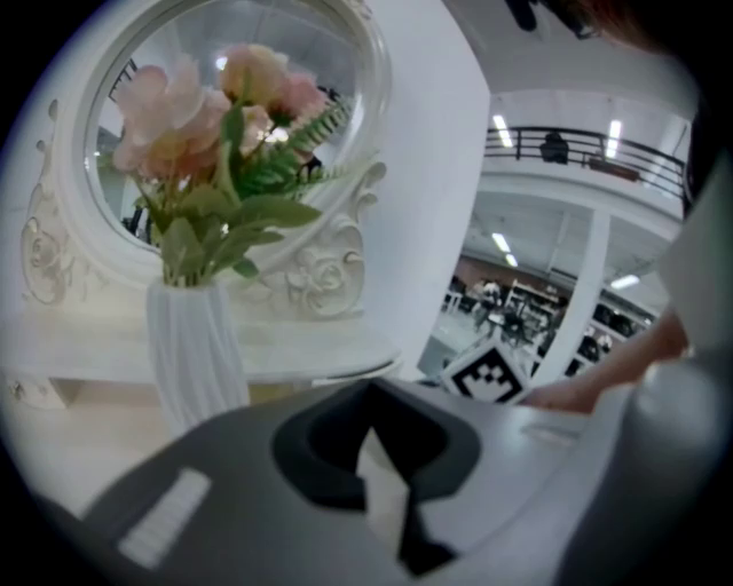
Point [304, 346] has a depth from the camera of 25.0 centimeters.
From the lens, point [498, 219] is about 291.5 centimeters away.
A straight line from point [519, 228] to point [498, 219] would be 49.2 centimeters long.
Looking through the camera, point [294, 284] is about 27.5 centimeters away.
Of point [228, 401] and point [519, 228], the one with the larger depth is point [519, 228].
The actual distance between point [352, 193] and point [304, 346] is close to 26.1 centimeters.
Going straight from point [503, 277] to point [294, 284] covers 561.8 centimeters.
When point [503, 277] and point [352, 193] are compared by camera distance, the farther is point [503, 277].
